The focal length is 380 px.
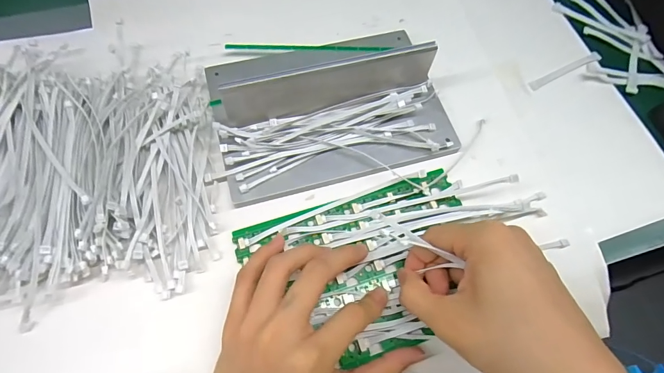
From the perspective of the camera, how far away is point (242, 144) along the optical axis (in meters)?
0.305

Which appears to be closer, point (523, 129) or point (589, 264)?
point (589, 264)

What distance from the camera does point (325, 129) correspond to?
1.048ft

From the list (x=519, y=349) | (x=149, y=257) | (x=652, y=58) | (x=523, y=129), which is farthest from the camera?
(x=652, y=58)

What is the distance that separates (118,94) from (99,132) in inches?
1.57

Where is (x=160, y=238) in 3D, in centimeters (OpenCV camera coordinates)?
(-12.8, 3.8, 28.2)

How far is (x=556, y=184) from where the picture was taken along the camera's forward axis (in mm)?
322

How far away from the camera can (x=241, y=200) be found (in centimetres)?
29.9

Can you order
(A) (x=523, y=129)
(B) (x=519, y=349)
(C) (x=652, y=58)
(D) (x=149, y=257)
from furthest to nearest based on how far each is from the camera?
(C) (x=652, y=58)
(A) (x=523, y=129)
(D) (x=149, y=257)
(B) (x=519, y=349)

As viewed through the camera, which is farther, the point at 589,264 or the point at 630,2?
the point at 630,2

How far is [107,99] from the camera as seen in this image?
31.7cm

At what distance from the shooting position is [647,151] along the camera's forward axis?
34.0cm

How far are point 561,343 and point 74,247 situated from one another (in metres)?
0.311

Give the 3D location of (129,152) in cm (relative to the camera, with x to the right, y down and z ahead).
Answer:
(-16.2, -2.7, 30.2)

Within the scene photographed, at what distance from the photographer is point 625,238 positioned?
309 mm

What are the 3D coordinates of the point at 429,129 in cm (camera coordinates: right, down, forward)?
(8.5, -4.9, 32.8)

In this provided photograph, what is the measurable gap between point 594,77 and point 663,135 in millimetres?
80

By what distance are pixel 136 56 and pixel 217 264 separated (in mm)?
217

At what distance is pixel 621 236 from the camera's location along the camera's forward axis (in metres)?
0.308

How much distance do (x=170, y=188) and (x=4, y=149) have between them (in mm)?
127

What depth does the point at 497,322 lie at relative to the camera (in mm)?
209

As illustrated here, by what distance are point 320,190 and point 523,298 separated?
0.546 ft
